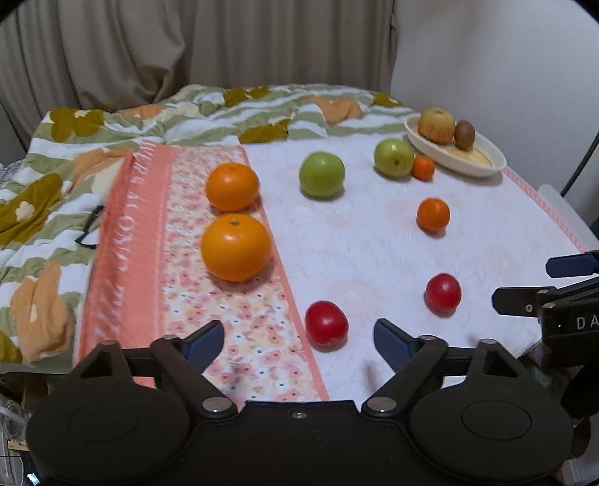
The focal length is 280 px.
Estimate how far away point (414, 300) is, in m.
0.229
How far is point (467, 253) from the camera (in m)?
0.269
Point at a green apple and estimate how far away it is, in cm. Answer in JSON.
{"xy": [323, 169], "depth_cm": 28.9}
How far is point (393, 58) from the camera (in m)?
1.178
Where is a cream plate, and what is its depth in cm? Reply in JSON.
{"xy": [487, 159], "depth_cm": 41.7}
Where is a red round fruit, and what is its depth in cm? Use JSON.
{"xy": [327, 324], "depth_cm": 19.0}
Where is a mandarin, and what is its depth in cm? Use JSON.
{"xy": [231, 186], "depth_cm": 26.7}
